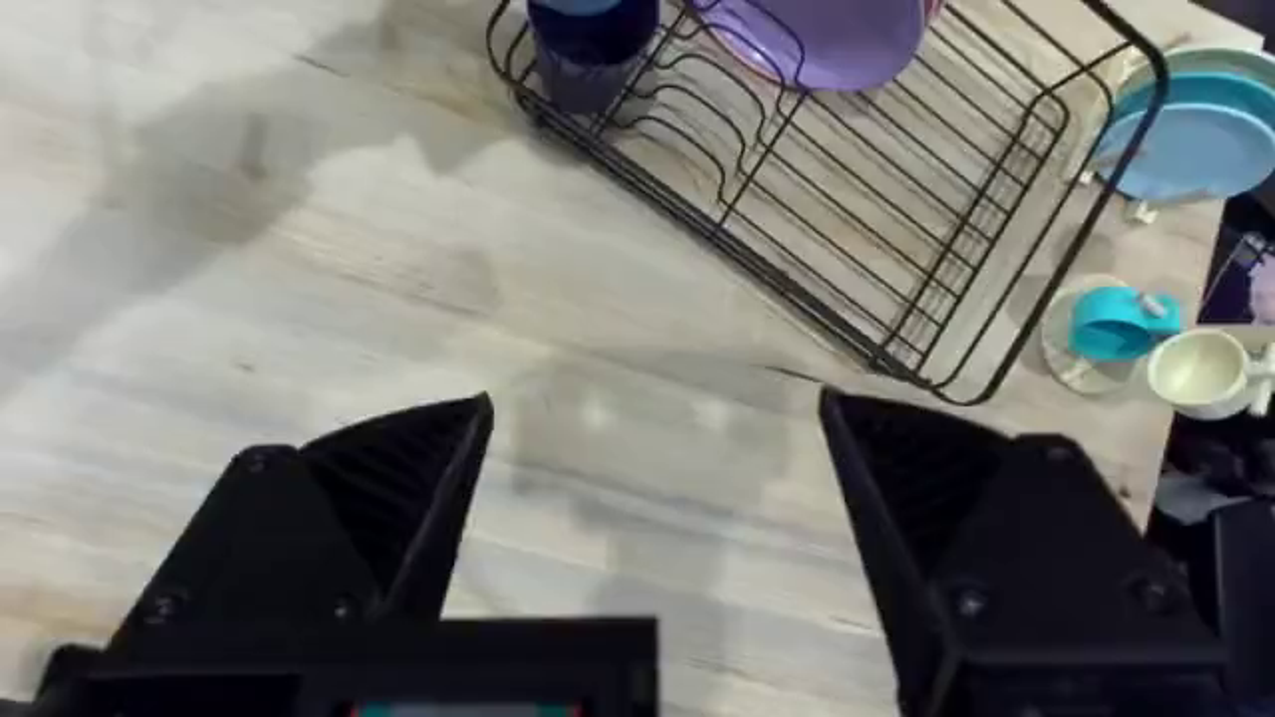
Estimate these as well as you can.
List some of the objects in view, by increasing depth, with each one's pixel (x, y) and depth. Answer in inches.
dark blue cup: [564, 102]; 19.2 in
cream mug: [1204, 373]; 19.3 in
purple bowl: [813, 44]; 20.3 in
blue plate: [1214, 136]; 20.6 in
turquoise cup: [1108, 323]; 21.5 in
black wire dish rack: [925, 224]; 22.7 in
white saucer: [1080, 375]; 23.4 in

